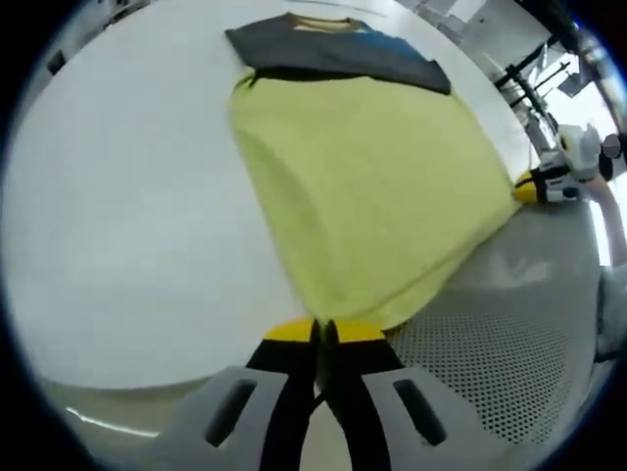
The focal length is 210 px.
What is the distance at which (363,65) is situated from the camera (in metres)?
0.19

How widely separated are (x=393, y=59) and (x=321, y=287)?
1.059ft

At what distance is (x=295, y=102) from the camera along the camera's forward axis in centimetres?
14.8

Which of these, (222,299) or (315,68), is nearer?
(222,299)

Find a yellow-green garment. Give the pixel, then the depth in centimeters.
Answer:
(372, 187), 14.3 centimeters

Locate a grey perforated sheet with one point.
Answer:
[489, 333]

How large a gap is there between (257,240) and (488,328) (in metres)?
0.25

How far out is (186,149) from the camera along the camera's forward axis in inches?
4.83

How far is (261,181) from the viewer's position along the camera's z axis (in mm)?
129

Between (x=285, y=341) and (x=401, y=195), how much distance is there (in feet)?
0.41

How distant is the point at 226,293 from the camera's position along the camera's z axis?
0.11 m

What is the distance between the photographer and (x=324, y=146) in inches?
5.58

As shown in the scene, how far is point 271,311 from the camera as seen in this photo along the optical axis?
0.12m

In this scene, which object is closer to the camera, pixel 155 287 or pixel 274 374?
pixel 274 374

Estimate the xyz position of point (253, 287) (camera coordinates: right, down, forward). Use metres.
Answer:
(-0.041, 0.033, 0.116)

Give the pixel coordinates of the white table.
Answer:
(127, 216)

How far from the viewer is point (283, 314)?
0.12 m

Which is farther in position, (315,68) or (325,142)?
(315,68)

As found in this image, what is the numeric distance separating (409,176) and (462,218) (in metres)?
0.07

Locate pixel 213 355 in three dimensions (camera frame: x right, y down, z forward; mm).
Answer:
(-67, 77, 99)
